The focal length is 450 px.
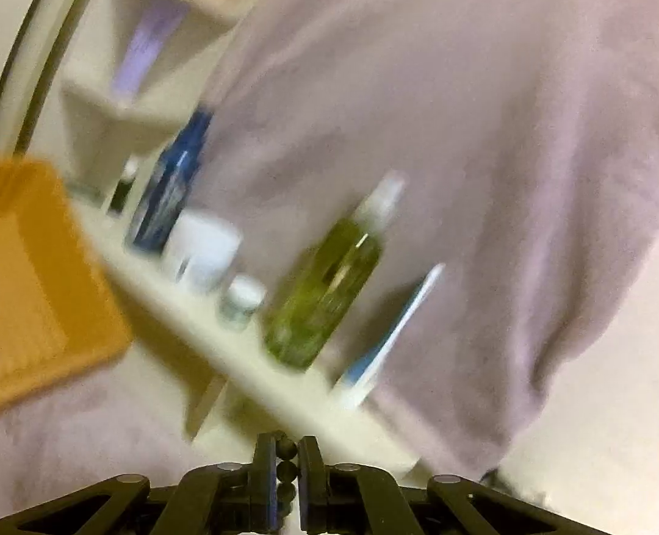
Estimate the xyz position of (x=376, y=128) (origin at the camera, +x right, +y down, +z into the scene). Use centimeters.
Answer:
(4.1, -11.9, 37.5)

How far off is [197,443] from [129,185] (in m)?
0.270

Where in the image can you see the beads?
(287,471)

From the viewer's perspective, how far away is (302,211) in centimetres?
40.5

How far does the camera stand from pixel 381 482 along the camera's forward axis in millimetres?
82

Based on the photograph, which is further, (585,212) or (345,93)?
(345,93)

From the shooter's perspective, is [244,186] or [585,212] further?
[244,186]

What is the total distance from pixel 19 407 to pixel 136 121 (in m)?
0.345

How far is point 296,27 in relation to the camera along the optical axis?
1.283 ft

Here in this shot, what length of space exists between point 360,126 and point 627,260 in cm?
24.6

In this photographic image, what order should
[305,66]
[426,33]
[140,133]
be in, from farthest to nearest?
[140,133] > [305,66] > [426,33]

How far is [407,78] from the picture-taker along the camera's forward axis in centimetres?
36.1

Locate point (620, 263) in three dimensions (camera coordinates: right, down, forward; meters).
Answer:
(0.231, -0.012, 0.310)

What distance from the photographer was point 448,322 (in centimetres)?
36.7

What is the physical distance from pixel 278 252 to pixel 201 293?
8.0cm

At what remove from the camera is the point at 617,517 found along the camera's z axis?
35.8 centimetres

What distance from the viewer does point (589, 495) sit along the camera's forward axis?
368mm

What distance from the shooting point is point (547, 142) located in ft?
1.065
